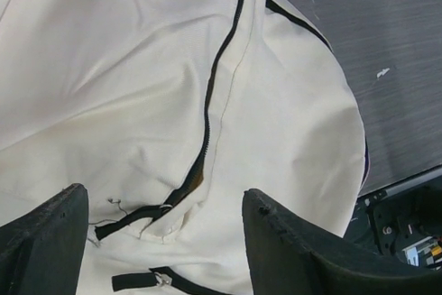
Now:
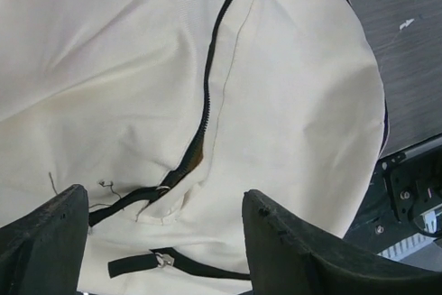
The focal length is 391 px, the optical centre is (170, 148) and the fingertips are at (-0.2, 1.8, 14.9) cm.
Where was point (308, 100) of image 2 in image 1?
[296, 136]
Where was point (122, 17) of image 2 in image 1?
[136, 52]
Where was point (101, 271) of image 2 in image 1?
[103, 287]
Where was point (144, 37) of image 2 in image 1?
[155, 70]
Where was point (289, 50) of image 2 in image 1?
[278, 89]
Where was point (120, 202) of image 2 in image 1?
[126, 218]
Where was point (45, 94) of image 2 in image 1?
[64, 116]
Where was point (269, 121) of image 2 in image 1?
[261, 152]
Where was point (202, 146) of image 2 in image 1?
[203, 168]
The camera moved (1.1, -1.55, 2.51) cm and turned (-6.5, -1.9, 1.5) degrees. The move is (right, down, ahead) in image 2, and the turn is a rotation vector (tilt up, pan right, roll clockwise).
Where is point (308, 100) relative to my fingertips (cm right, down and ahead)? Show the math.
In image 1: (296, 136)
Lens distortion: small
With the camera's turn undone = (296, 136) rotated by (6.5, 1.9, -1.5) degrees = (311, 87)
Disparity in y = 87 - 100 = -13 px
Pixels from centre = 87 - 148 = -61 px
Depth = (focal length × move down - pixels from centre × move ahead) / disparity = (391 × (-1.55) - (-61) × 2.51) / (-13) = (-606.05 - (-153.11)) / (-13) = -452.94 / (-13) = 34.8 cm
Right of the camera = (x - centre x) × depth / focal length = (308 - 170) × 34.8 / 391 = 12.3 cm
Down from the camera = (y - centre y) × depth / focal length = (100 - 148) × 34.8 / 391 = -4.3 cm
From the fingertips = (right, down, depth) - fingertips = (12.3, -4.3, 34.8) - (-0.2, 1.8, 14.9) = (12.5, -6.1, 19.9) cm
Between the fingers? no
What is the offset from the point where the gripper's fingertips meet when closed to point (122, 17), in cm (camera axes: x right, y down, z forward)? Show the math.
In image 1: (136, 52)
Lens distortion: small
With the camera's turn undone = (136, 52) rotated by (6.5, 1.9, -1.5) degrees = (145, 5)
Disparity in x = 145 - 122 = 23 px
Pixels from centre = 145 - 170 = -25 px
Depth = (focal length × move right - pixels from centre × move ahead) / disparity = (391 × 1.1 - (-25) × 2.51) / 23 = (430.1 - (-62.75)) / 23 = 492.85 / 23 = 21.4 cm
Right of the camera = (x - centre x) × depth / focal length = (122 - 170) × 21.4 / 391 = -2.6 cm
Down from the camera = (y - centre y) × depth / focal length = (17 - 148) × 21.4 / 391 = -7.2 cm
From the fingertips = (right, down, depth) - fingertips = (-2.6, -7.2, 21.4) - (-0.2, 1.8, 14.9) = (-2.4, -9.0, 6.5) cm
Between the fingers? no
